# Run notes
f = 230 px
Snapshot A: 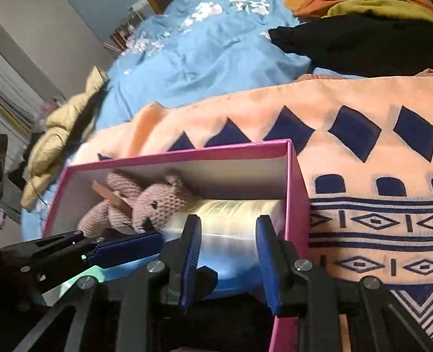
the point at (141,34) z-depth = 1301 millimetres
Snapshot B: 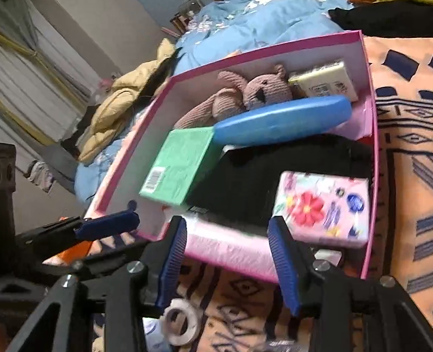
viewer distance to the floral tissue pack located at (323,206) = 153 millimetres
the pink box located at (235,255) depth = 175 millimetres
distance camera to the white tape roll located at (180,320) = 238 millimetres
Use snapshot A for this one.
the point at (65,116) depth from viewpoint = 741 millimetres
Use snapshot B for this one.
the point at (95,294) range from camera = 67 millimetres
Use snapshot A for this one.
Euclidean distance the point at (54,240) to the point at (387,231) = 276 millimetres
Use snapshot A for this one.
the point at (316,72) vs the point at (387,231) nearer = the point at (387,231)
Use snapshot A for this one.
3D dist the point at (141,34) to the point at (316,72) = 1312 millimetres
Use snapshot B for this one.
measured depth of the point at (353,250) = 143 millimetres
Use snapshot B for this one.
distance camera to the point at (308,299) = 66 millimetres
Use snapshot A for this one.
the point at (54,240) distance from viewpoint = 141 millimetres
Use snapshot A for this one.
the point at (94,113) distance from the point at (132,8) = 1725 millimetres
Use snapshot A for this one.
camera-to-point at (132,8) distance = 1691 millimetres
